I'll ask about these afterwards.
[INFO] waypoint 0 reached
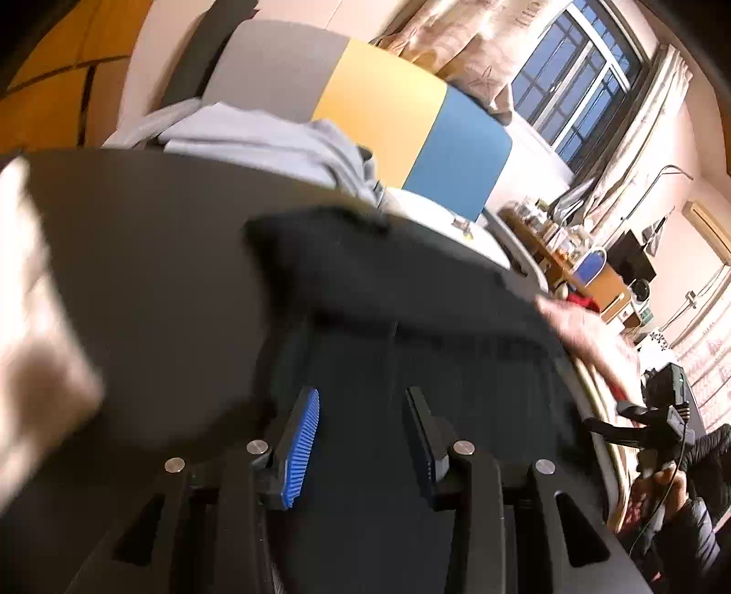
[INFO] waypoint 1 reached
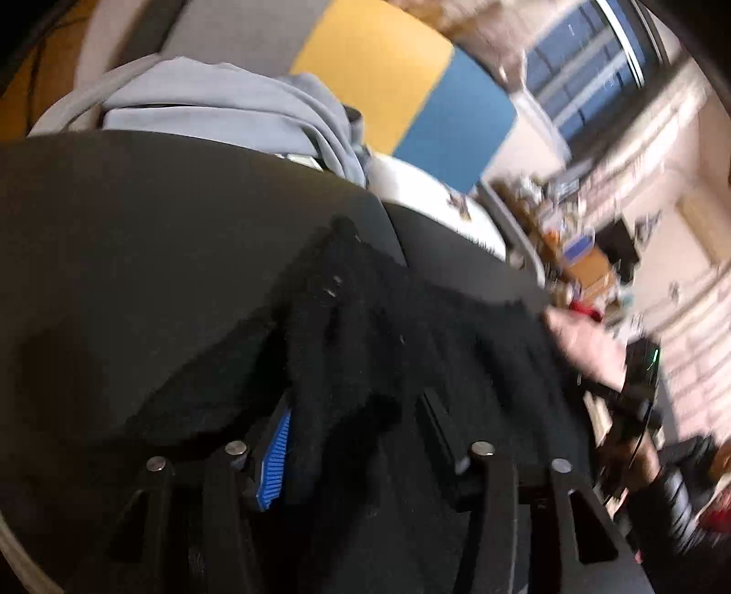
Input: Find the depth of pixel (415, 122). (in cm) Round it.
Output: 71 centimetres.
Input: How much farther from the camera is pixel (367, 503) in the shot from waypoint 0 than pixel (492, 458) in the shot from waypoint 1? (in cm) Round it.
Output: 8 centimetres.
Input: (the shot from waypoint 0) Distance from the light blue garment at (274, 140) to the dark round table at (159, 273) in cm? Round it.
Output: 55 centimetres.
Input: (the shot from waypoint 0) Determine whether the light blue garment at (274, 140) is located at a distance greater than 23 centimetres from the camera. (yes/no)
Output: Yes.
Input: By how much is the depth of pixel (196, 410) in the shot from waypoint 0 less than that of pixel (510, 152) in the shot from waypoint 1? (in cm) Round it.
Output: 95 centimetres.
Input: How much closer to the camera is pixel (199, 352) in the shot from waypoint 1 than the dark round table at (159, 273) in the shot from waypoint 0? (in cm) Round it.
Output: 6 centimetres.
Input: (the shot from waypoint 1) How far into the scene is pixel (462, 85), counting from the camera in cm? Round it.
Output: 63 centimetres.
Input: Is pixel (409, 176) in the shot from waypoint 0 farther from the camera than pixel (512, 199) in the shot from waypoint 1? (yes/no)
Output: No.
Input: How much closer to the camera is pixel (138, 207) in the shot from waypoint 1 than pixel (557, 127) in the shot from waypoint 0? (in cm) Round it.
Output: 93 centimetres.
